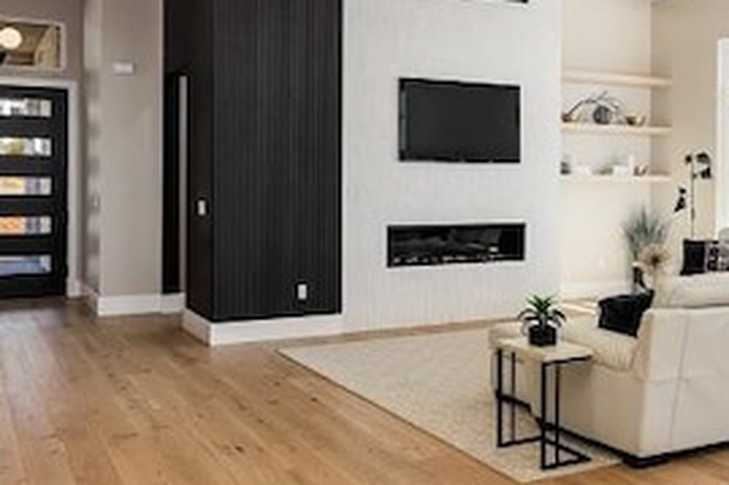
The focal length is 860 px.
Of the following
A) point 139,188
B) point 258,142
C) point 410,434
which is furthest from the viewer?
point 139,188

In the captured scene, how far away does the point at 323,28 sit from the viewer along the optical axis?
718cm

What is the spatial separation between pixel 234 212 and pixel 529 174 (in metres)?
2.98

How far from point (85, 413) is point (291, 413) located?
3.76 ft

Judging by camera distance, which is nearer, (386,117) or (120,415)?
(120,415)

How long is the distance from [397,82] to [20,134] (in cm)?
434

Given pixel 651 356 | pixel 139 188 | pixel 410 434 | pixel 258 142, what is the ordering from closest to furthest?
pixel 651 356
pixel 410 434
pixel 258 142
pixel 139 188

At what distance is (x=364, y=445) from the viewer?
14.6 ft

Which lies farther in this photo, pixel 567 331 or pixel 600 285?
pixel 600 285

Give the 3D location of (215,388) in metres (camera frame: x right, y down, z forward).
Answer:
(-0.91, 0.89, 5.59)

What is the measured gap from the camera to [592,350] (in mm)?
4136

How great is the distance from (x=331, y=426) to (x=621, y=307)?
5.46ft

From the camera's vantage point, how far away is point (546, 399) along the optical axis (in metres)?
4.37

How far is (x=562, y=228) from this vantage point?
937 centimetres

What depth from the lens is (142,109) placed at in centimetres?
865

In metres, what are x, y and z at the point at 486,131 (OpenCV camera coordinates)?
(1.15, -1.05, 7.94)

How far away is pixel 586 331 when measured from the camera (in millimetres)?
4375

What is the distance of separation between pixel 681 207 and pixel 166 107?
5.58 meters

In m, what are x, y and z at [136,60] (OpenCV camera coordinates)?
(-2.23, -1.81, 8.58)

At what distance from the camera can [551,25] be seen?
830cm

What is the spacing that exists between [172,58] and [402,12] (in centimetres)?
229

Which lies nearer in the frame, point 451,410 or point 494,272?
point 451,410

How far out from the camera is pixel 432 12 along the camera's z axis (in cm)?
763
